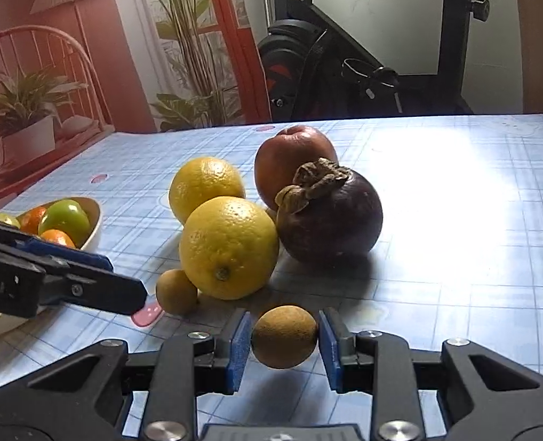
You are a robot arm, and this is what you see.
Prompt: Find the depth of the small round tan-brown longan at (284, 336).
a: 12.6cm b: 6.1cm
Response: a

Prompt: I'm trying to tell which is farther from the camera, the spot at pixel (142, 119) or the spot at pixel (382, 121).
a: the spot at pixel (382, 121) b: the spot at pixel (142, 119)
Response: b

Prompt: Compare the spot at pixel (456, 159) with the spot at pixel (42, 188): which one is closer to the camera?
a: the spot at pixel (456, 159) b: the spot at pixel (42, 188)
Response: a

Prompt: camera to the spot at pixel (288, 212) distance pls
a: 13.4cm b: 20.3cm
Response: b

Prompt: Depth of the spot at pixel (23, 277) from the viewer?
a: 21.5cm b: 11.6cm c: 39.8cm
Response: b

Prompt: What distance separates the spot at pixel (9, 414) from the camera?
a: 5.3cm b: 10.4cm
Response: a

